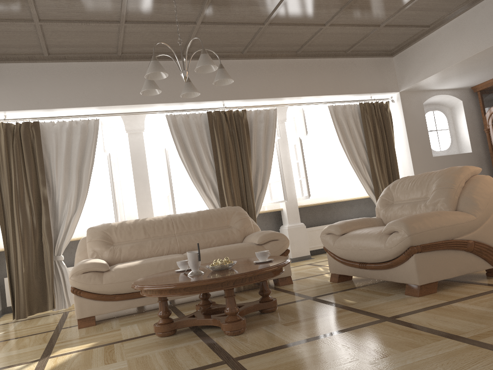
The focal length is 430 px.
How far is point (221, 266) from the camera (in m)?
3.016
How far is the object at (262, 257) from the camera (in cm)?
311.3
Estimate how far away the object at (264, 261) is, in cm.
311.5
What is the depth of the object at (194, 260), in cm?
297.0
